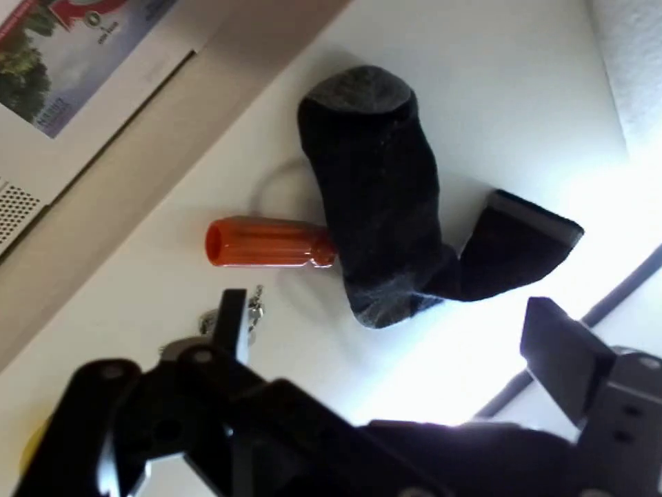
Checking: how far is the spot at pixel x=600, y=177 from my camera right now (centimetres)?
About 48.5 cm
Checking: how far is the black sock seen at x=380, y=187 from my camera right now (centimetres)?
About 31.3 cm
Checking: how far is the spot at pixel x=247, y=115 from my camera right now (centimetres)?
About 28.7 cm
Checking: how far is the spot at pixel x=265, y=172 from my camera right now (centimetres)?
About 31.3 cm
